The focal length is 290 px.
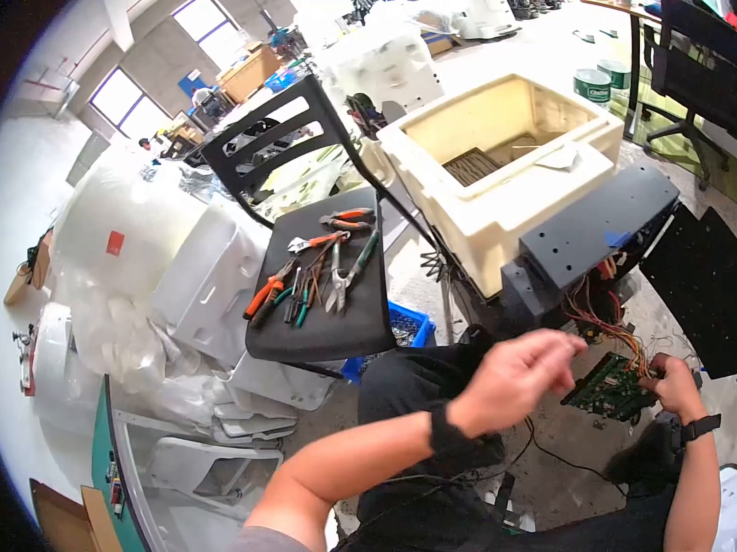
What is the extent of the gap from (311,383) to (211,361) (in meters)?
0.366

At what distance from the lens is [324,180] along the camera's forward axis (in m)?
0.960

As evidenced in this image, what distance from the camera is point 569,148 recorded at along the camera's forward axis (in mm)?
308

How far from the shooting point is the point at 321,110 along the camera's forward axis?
496 mm

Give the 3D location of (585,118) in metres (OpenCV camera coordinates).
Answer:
(0.419, -0.331, 0.381)

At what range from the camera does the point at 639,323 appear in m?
0.582

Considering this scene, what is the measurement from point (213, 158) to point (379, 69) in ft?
2.852

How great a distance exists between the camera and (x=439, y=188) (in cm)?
39.1

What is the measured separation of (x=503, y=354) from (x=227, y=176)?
732mm

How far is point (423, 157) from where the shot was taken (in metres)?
0.433

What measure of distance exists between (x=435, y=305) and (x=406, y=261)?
0.214 meters

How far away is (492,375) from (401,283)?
859mm

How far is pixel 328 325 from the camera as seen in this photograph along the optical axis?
56.6 centimetres

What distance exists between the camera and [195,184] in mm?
765

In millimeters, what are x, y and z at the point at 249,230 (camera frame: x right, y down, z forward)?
(-342, -132, 761)

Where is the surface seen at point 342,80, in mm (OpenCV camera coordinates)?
(-145, -887, 1068)

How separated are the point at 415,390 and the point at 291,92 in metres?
0.602

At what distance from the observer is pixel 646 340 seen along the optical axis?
1.774 feet
